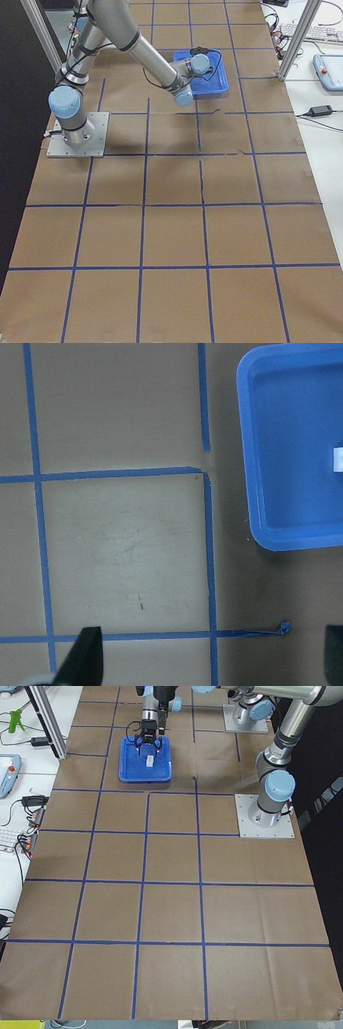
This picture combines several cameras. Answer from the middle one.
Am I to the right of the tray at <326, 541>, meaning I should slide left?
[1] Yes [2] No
[2] No
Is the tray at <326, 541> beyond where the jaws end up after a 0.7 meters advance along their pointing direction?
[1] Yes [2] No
[2] No
